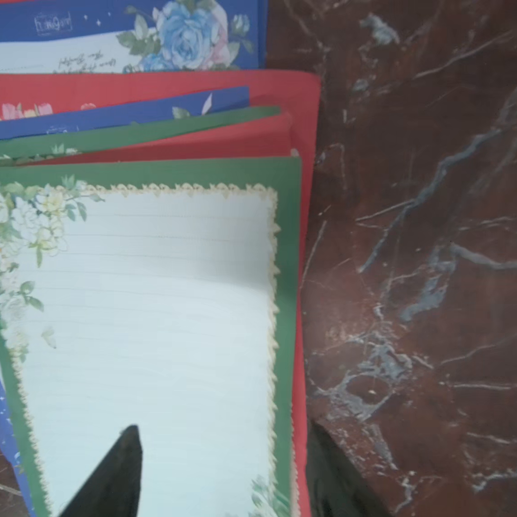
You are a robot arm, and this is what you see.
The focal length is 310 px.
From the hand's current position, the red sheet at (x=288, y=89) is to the right.
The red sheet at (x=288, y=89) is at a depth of 0.124 metres.
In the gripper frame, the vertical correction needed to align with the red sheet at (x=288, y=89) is 0.093 metres up.
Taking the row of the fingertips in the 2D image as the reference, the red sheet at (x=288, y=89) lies above it.
